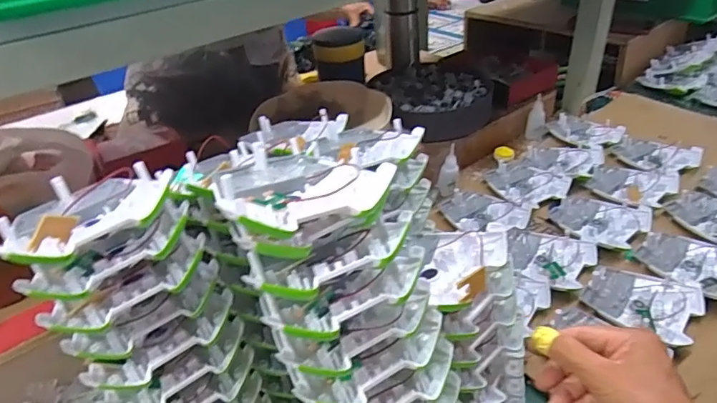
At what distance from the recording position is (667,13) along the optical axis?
1.047m

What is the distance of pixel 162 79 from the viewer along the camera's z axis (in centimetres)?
77.9

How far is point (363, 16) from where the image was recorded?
137.9cm

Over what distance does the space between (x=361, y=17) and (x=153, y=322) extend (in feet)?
3.992

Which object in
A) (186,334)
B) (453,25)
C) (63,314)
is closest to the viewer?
(63,314)

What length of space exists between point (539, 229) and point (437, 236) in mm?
302

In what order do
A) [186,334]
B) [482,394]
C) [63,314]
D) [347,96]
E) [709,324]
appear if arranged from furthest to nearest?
[347,96]
[709,324]
[482,394]
[186,334]
[63,314]

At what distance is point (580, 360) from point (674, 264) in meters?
0.332

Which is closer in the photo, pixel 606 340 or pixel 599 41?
pixel 606 340

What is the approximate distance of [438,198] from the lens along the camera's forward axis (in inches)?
29.67

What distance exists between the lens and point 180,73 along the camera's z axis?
0.747m

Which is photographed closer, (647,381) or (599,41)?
(647,381)

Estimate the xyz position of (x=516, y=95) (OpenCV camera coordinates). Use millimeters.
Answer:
(281, -189, 879)

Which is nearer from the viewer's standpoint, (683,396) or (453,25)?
(683,396)

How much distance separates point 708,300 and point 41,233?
633 millimetres

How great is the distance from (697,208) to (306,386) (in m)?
0.627

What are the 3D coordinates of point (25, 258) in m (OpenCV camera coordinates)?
(-0.180, 0.031, 0.267)

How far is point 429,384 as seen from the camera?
1.072ft

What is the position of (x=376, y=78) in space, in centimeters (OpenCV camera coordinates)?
(3.2, -22.4, 90.3)

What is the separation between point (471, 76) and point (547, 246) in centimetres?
37.8

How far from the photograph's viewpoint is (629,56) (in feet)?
3.349

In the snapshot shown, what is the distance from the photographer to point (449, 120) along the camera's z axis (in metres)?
0.822

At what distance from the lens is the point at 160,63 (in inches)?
32.12
